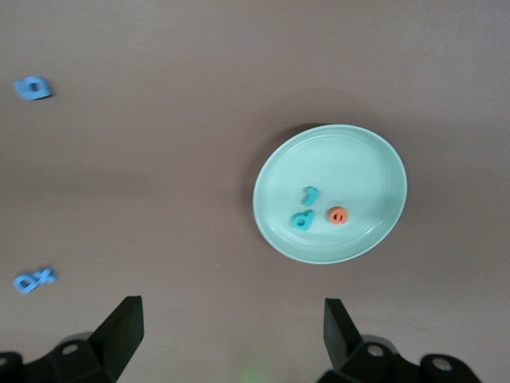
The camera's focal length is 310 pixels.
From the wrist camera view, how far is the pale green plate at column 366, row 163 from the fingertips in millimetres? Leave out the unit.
296
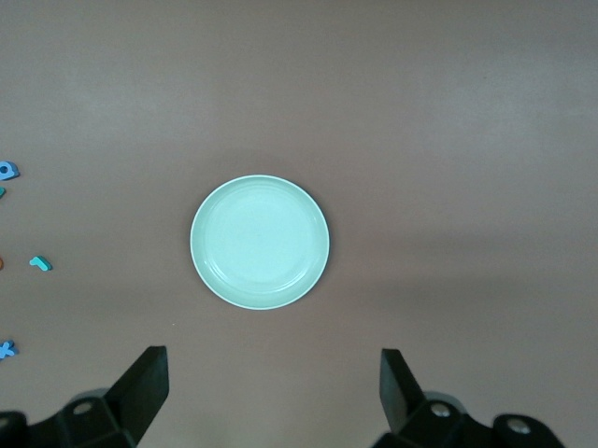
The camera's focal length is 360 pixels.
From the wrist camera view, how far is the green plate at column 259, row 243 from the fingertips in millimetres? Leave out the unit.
378
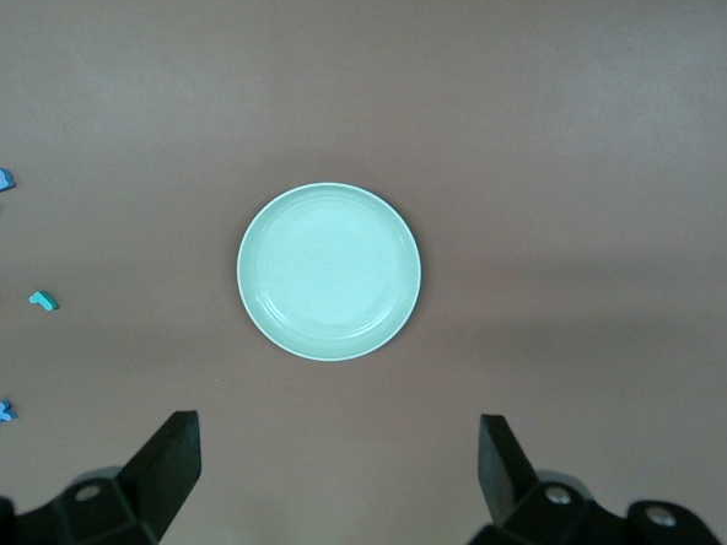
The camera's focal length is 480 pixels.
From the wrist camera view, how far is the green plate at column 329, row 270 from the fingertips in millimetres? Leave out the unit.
373
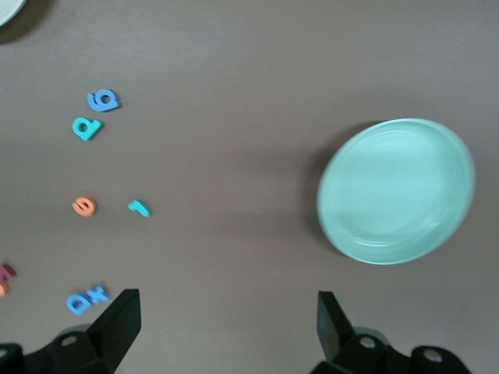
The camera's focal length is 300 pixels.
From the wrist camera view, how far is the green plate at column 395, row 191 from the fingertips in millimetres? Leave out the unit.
319
